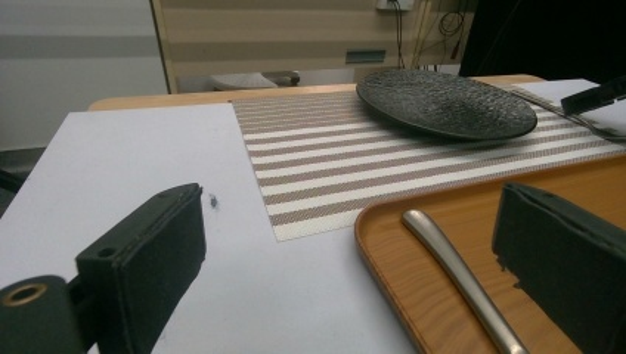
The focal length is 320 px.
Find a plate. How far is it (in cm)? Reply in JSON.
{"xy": [451, 106], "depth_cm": 39.9}
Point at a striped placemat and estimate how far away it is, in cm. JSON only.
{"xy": [335, 162], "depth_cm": 29.0}
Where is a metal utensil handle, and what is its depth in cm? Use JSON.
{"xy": [420, 224], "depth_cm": 21.7}
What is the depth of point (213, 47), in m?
1.299
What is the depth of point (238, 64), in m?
1.377
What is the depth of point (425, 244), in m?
0.207
